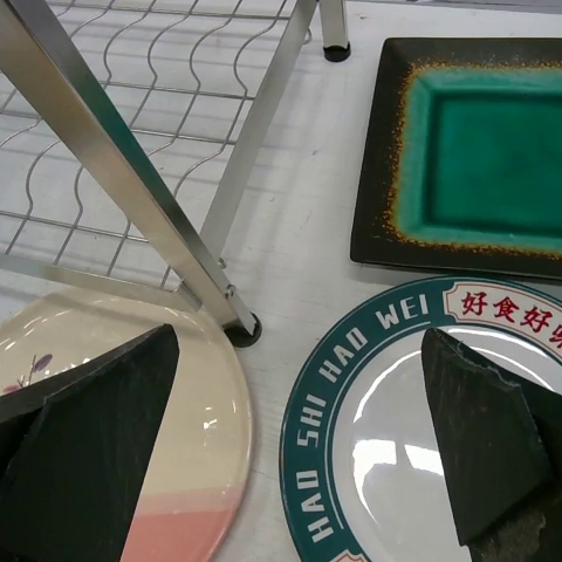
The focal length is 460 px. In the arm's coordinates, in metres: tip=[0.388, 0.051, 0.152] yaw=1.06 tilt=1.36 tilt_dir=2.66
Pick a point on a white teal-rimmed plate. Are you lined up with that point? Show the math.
White teal-rimmed plate: pixel (362, 477)
Where the gripper would land if lowered straight down: (333, 416)
Error right in the image ≈ 0.014 m
Error up in the image ≈ -0.032 m
Image right, in the arm's axes = (cos(yaw), sin(yaw)) = (cos(1.06), sin(1.06)) = (0.489, 0.872)
Image up, in the arm's axes = (-sin(yaw), cos(yaw)) = (-0.872, 0.489)
Move = error right × image right + error up × image up = 0.014 × (0.489, 0.872) + (-0.032) × (-0.872, 0.489) = (0.035, -0.003) m
New position = tip + move = (0.388, 0.051) + (0.035, -0.003) = (0.423, 0.048) m
Distance to move = √(0.035² + (-0.003)²) = 0.035 m
Lined up (within 0.02 m)? 0.035 ≥ 0.02, so no
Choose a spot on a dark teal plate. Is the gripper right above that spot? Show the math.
Dark teal plate: pixel (526, 157)
Where the gripper would land if lowered straight down: (333, 416)
Error right in the image ≈ 0.136 m
Error up in the image ≈ 0.171 m
Image right, in the arm's axes = (cos(yaw), sin(yaw)) = (cos(1.06), sin(1.06)) = (0.489, 0.872)
Image up, in the arm's axes = (-sin(yaw), cos(yaw)) = (-0.872, 0.489)
Move = error right × image right + error up × image up = 0.136 × (0.489, 0.872) + 0.171 × (-0.872, 0.489) = (-0.083, 0.202) m
New position = tip + move = (0.388, 0.051) + (-0.083, 0.202) = (0.305, 0.253) m
Distance to move = √((-0.083)² + 0.202²) = 0.218 m
Lined up (within 0.02 m)? 0.218 ≥ 0.02, so no
